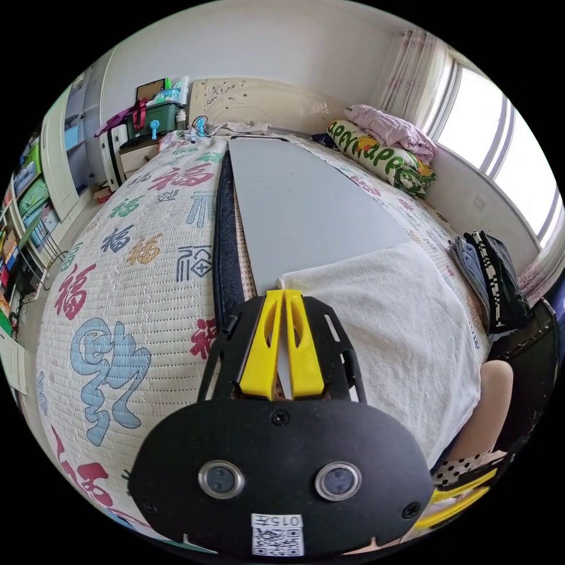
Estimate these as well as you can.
Quick one: depth of the spot at (252, 268)?
Approximately 25.0 centimeters
If I drew a straight line from the spot at (252, 268) to the spot at (196, 329), how long would it be?
Approximately 12.0 centimeters
Looking at this photo, what's the depth of the spot at (325, 222)?
Approximately 36.3 centimeters
Which is closer: the spot at (197, 223), the spot at (196, 329)?
The spot at (196, 329)
Quick one: depth of the spot at (375, 266)?
Approximately 21.1 centimeters
In the actual world, the spot at (325, 222) is how far from the spot at (197, 223)?
Approximately 28.7 centimeters
